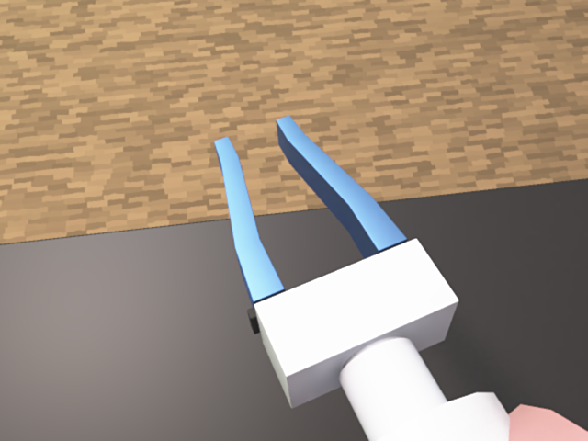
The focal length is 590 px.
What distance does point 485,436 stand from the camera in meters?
0.236

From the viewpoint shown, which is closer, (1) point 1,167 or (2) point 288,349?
(2) point 288,349

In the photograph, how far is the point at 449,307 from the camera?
0.947 ft

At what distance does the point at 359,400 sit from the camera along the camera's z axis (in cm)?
27.4

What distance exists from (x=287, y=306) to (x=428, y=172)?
1.218 meters

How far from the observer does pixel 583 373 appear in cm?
52.9

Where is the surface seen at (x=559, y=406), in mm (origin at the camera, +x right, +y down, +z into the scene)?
(232, 162, 518)

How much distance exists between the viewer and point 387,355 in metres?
0.275

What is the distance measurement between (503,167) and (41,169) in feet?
3.690

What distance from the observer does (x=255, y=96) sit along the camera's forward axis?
152.4 cm

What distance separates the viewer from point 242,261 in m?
0.317

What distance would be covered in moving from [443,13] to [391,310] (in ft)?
5.047

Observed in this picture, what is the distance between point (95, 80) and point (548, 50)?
121.0cm

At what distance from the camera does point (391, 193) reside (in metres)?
1.426

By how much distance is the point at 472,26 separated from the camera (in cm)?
163.1

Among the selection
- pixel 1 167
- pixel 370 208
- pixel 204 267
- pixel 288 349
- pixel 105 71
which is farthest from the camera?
pixel 105 71

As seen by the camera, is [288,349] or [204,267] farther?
[204,267]

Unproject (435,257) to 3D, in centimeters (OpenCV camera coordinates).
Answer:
(13.5, 3.6, 56.9)

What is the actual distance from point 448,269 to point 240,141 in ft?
3.220

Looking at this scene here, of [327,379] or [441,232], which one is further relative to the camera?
[441,232]

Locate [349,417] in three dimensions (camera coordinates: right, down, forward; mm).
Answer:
(48, 169, 510)

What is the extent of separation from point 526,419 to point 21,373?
1.425 ft

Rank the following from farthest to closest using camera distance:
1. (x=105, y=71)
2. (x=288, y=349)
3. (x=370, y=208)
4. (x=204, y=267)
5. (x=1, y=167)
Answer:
1. (x=105, y=71)
2. (x=1, y=167)
3. (x=204, y=267)
4. (x=370, y=208)
5. (x=288, y=349)
